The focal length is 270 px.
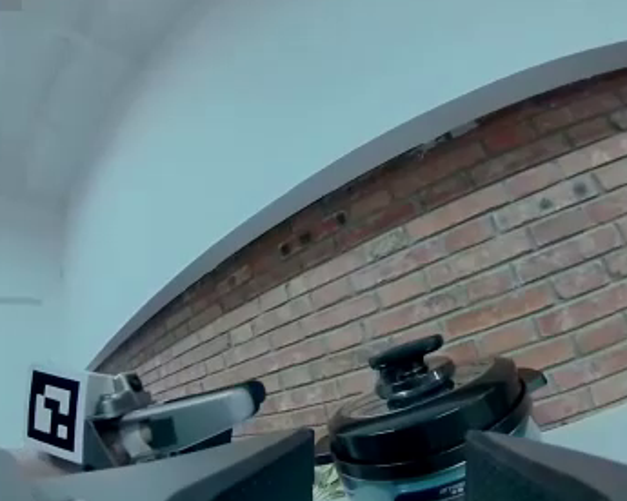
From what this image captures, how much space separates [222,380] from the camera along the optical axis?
0.903 m

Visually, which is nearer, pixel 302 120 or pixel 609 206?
pixel 609 206

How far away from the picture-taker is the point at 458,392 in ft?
0.677

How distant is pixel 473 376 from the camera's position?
0.228m

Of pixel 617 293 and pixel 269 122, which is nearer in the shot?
pixel 617 293

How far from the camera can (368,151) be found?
0.575 meters

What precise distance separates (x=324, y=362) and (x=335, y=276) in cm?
22.4

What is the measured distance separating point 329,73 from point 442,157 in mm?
344

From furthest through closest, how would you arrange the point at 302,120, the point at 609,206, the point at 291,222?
the point at 291,222 > the point at 302,120 > the point at 609,206

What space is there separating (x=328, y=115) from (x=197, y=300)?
0.799 m

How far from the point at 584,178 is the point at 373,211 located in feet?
1.587

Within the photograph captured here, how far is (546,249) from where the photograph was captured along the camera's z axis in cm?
42.2

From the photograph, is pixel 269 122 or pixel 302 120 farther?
pixel 269 122

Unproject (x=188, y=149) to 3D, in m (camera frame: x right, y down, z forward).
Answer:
(-0.446, -0.358, 0.969)

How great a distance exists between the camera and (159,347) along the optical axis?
3.950 ft

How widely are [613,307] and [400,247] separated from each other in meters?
0.475

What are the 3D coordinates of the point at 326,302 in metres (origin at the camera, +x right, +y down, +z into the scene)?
(0.030, 0.132, 0.699)

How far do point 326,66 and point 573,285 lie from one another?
0.761m

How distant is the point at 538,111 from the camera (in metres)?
0.470

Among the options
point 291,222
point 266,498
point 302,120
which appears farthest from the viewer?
point 291,222

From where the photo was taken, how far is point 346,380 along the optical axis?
0.627 metres

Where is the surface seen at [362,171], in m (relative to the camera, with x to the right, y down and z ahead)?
(0.109, -0.187, 0.638)

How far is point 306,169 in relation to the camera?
624 millimetres
